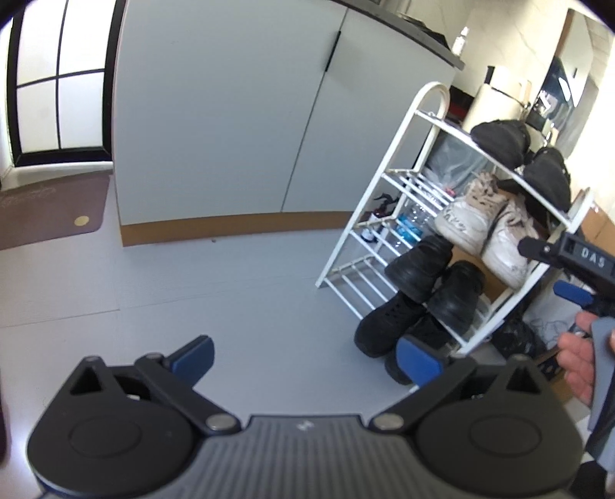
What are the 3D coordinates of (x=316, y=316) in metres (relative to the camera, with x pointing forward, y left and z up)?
(0.746, -0.032, -0.123)

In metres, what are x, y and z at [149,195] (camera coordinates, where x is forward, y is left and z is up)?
(0.635, 0.395, 0.190)

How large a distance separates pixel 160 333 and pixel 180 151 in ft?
1.403

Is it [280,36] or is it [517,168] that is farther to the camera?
[280,36]

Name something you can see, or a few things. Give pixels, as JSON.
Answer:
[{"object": "window", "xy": [58, 85]}]

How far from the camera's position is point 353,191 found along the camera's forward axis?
0.945m

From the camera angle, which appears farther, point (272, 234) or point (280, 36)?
point (272, 234)

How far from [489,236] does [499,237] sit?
0.042 metres

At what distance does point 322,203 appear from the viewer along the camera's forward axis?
0.933 metres

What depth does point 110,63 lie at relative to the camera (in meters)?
0.643

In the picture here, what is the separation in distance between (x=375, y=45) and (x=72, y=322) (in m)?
1.027

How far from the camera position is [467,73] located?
1.087 m

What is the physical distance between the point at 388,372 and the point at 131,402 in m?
0.634

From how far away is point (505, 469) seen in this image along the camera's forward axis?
36 millimetres

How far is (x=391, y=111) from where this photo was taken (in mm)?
741

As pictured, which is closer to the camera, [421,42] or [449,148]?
[421,42]

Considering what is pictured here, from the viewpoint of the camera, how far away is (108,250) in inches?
27.00

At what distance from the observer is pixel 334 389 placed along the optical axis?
0.606 metres
